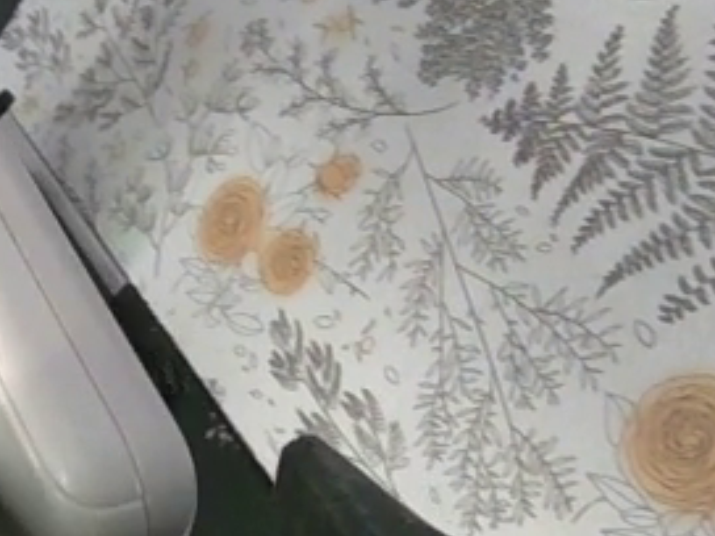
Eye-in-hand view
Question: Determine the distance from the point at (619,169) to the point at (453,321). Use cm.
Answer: Around 7.2 centimeters.

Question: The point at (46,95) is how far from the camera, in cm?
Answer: Around 60.5 centimeters.

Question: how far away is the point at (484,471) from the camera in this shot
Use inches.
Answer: Around 14.9 inches.

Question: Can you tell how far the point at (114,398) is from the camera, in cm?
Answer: Around 11.6 centimeters.

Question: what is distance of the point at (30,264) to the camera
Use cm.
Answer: Around 12.4 centimeters.

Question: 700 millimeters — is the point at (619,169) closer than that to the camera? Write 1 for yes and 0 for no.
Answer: 1

